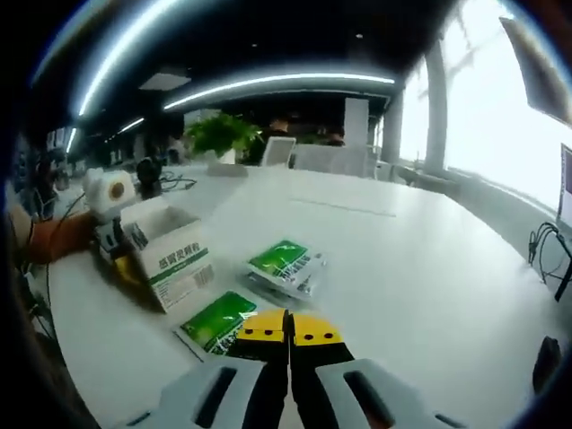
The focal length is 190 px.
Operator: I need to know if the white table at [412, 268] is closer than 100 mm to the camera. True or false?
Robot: false
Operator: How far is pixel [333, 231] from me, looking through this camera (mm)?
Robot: 341 mm
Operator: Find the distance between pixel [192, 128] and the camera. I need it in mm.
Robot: 774 mm
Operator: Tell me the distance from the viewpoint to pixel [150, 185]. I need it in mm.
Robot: 490 mm
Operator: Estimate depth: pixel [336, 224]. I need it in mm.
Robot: 366 mm
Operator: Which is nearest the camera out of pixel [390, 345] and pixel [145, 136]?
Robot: pixel [390, 345]
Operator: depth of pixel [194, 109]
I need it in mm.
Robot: 4098 mm
